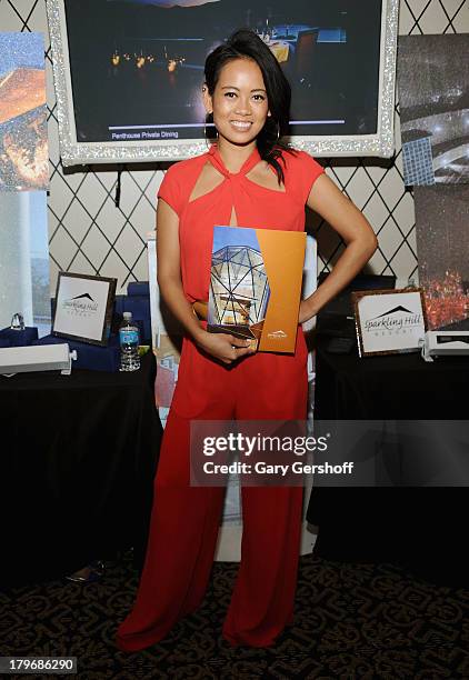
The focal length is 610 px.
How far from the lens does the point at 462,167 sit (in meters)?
2.28

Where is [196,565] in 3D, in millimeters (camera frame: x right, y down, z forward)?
(-117, 684, 1852)

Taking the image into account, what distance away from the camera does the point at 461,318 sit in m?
2.21

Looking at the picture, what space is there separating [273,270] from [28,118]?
1268 millimetres

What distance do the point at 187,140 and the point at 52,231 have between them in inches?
25.4

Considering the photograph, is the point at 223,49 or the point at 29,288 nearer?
the point at 223,49

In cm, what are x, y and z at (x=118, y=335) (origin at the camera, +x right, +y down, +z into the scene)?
(-39, -2, 202)

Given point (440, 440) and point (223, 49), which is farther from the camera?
point (440, 440)

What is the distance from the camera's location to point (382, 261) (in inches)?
97.3

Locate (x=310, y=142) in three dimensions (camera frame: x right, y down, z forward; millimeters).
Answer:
(276, -714, 2205)

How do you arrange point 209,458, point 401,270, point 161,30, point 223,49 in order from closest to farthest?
point 223,49, point 209,458, point 161,30, point 401,270

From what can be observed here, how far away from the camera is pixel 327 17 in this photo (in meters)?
2.08

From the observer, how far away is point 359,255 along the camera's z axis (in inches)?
62.4

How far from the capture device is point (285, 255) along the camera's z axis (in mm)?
1472

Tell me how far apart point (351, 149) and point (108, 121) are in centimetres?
88

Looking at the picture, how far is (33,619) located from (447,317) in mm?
1725

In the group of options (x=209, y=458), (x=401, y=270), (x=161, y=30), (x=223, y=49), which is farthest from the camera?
(x=401, y=270)

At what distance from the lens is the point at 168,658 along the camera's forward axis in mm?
1756

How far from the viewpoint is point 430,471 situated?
6.61 ft

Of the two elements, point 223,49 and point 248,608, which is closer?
point 223,49

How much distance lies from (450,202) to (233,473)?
130 cm

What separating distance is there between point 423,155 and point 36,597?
2081mm

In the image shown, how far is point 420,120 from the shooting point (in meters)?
2.26
